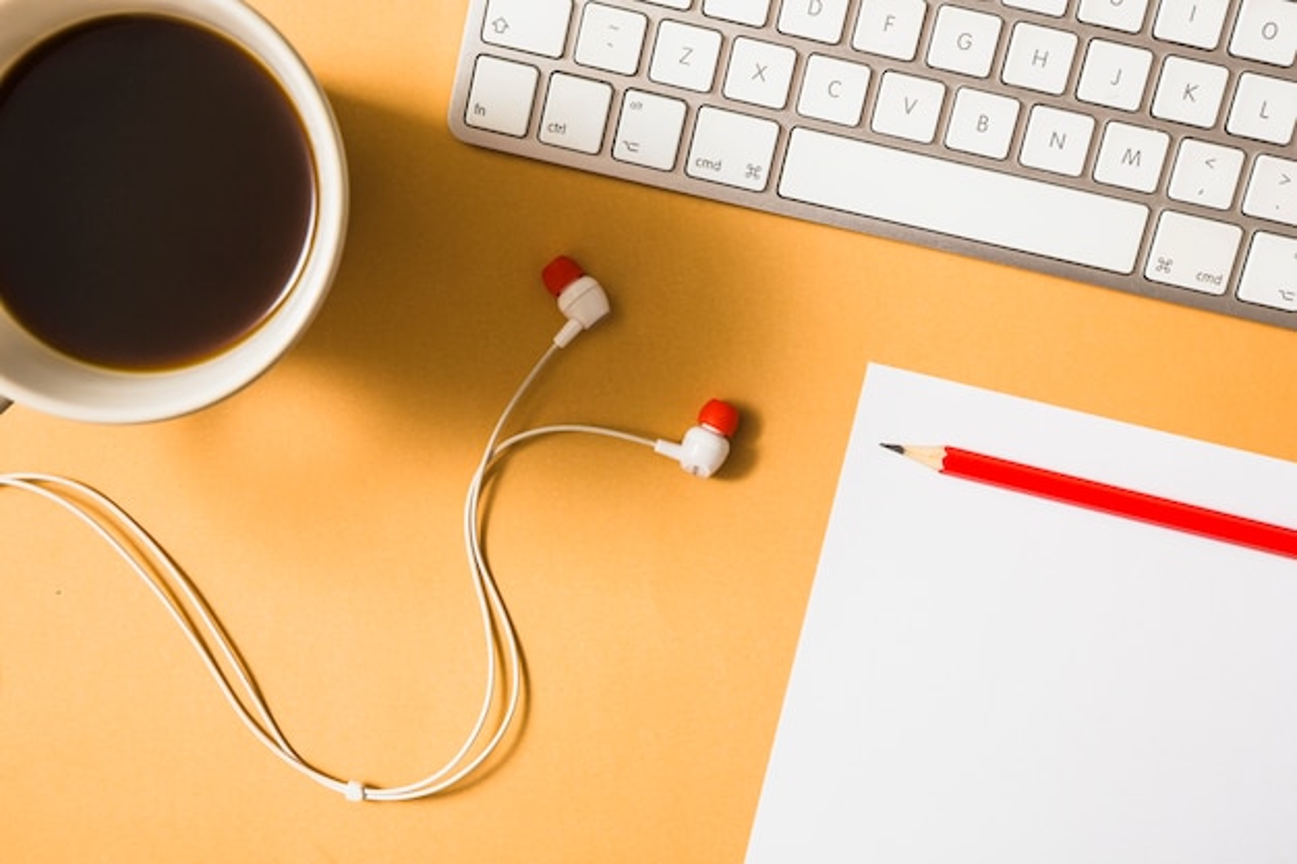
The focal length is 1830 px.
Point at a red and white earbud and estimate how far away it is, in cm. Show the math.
Pixel: (574, 297)
Endpoints: (560, 255), (585, 330)
Size in the image = √((585 - 560)² + (330 - 255)²) = 79 px
Real size ≈ 2.0 cm
Depth = focal length × real size / size in the image = 1830 × 2.0 / 79 = 46.3 cm
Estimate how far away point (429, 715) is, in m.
0.474
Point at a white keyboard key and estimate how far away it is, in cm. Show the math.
Pixel: (962, 212)
Endpoints: (784, 162), (1136, 241)
Size in the image = √((1136 - 784)² + (241 - 162)²) = 361 px
Real size ≈ 8.9 cm
Depth = focal length × real size / size in the image = 1830 × 8.9 / 361 = 45.1 cm
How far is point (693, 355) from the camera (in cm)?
46.7
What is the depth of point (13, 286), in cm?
42.8
